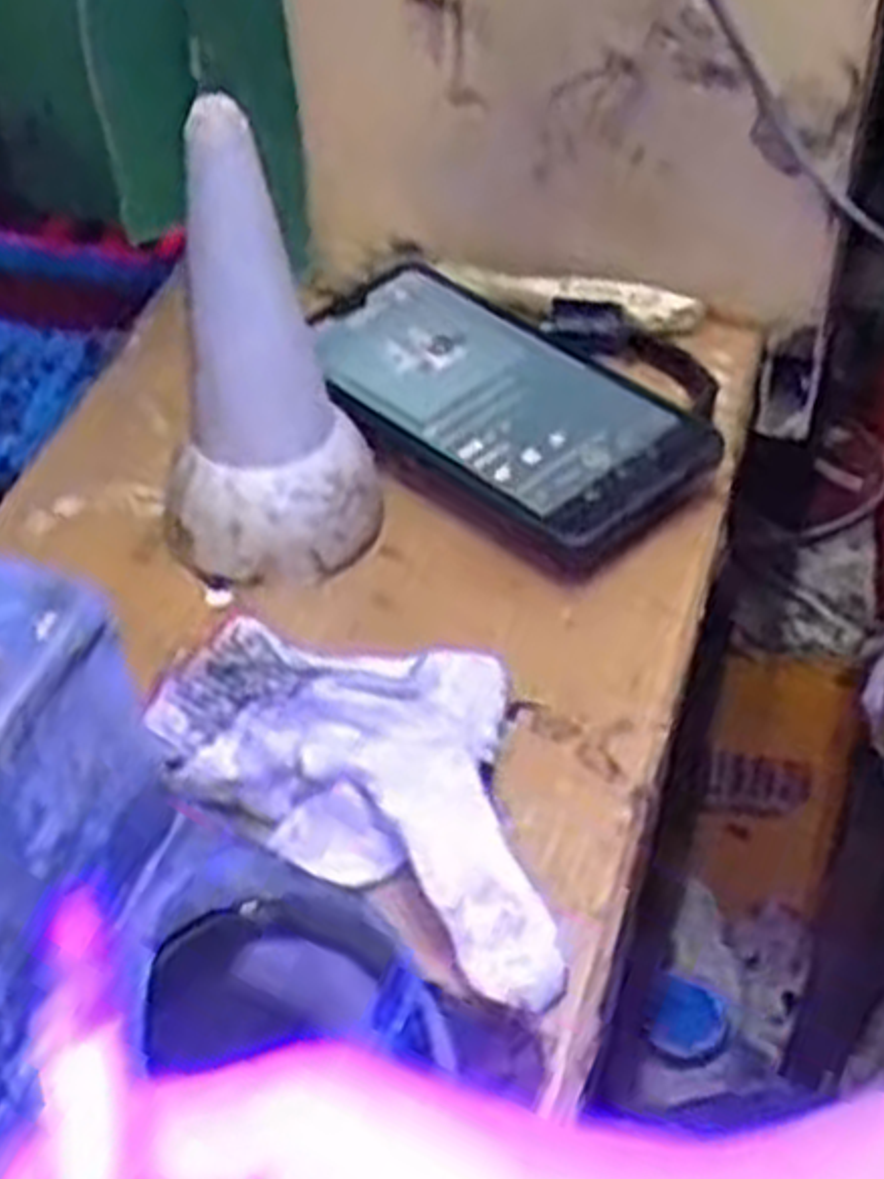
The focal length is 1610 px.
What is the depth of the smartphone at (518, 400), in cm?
55.0
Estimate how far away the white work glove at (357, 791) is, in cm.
44.3
